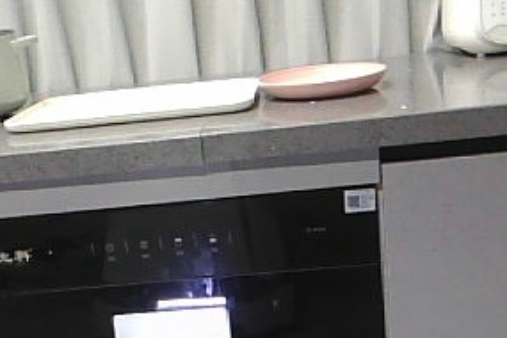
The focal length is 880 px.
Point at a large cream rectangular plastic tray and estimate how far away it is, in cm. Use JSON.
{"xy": [209, 96], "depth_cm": 137.3}
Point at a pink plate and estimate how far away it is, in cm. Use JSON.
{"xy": [372, 72], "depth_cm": 130.2}
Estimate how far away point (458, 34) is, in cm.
154.1
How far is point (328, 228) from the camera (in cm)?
117.8
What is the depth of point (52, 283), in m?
1.230
